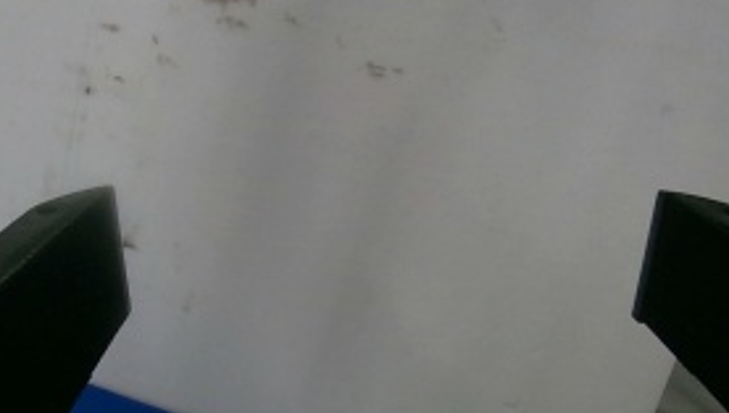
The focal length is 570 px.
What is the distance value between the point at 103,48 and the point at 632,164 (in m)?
0.243

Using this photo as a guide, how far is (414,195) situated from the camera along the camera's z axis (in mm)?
259

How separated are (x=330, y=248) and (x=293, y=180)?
3.6cm

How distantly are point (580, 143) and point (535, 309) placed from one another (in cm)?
7.6

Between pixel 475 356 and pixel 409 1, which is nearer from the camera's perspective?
pixel 409 1

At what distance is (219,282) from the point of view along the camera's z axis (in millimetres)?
270

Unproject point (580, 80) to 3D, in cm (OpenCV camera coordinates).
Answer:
(9.1, -5.4, 24.8)

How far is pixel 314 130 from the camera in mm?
257

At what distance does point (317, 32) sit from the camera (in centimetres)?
25.1

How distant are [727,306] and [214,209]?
0.221 metres

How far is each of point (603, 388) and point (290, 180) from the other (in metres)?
0.170

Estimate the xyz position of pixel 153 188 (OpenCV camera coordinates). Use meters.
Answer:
(-0.101, -0.009, 0.266)

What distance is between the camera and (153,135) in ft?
0.860

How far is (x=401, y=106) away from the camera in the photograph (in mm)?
253

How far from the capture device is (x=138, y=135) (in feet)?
0.861

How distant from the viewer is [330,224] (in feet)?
0.863

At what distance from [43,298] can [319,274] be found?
0.648ft

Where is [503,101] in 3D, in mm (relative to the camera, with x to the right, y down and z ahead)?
(60, -46, 251)

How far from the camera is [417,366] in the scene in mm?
271

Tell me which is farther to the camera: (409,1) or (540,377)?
(540,377)
